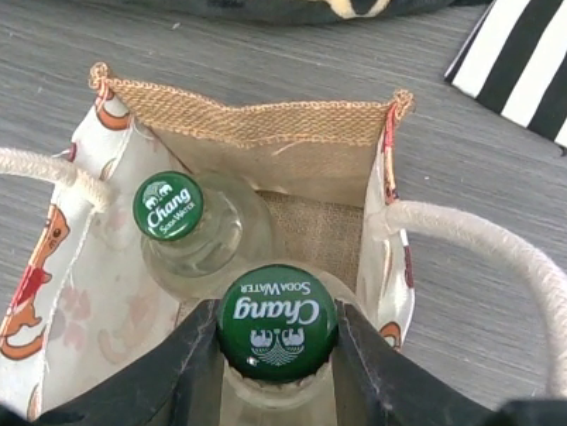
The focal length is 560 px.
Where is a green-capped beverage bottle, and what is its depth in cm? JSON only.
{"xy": [206, 227], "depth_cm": 21.7}
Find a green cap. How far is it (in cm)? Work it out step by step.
Location: (275, 312)
Edges: (278, 264), (278, 382)
Size in pixels = 382 - 264 = 118 px
Actual size: about 2.8 cm
Distance = focal length * actual size / size in pixels = 560 * 2.8 / 118 = 13.3 cm
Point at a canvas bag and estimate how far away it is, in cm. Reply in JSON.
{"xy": [88, 311], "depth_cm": 27.4}
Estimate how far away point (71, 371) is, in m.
0.268
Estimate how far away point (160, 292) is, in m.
0.334
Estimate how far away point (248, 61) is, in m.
0.395
